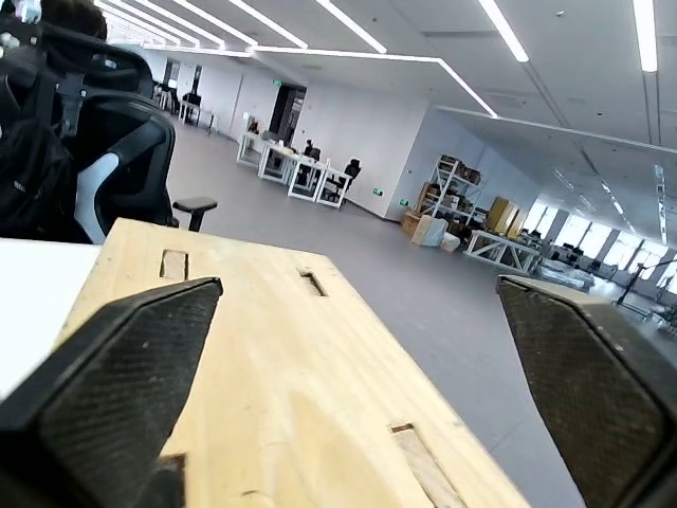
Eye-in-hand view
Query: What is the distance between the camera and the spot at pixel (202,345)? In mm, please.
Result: about 94 mm
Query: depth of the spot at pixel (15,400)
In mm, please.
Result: about 52 mm
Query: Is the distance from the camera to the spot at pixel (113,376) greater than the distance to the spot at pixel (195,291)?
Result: no
